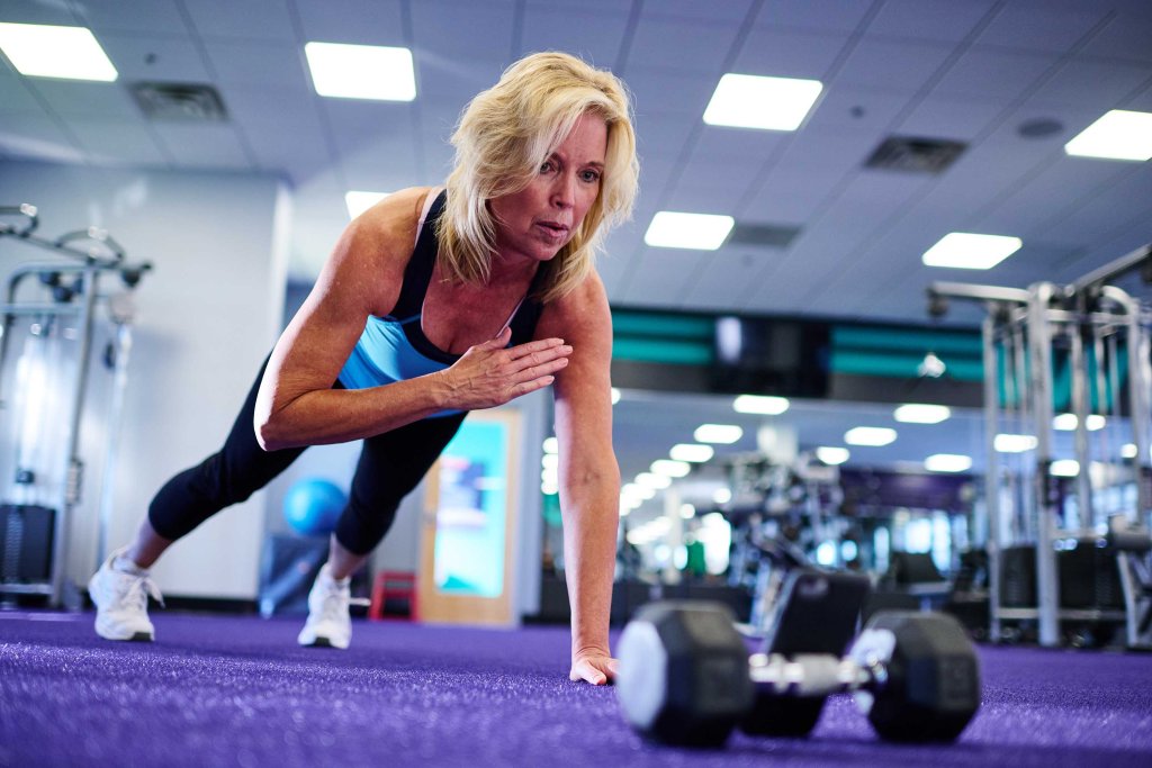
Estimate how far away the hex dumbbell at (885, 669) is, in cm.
80.4
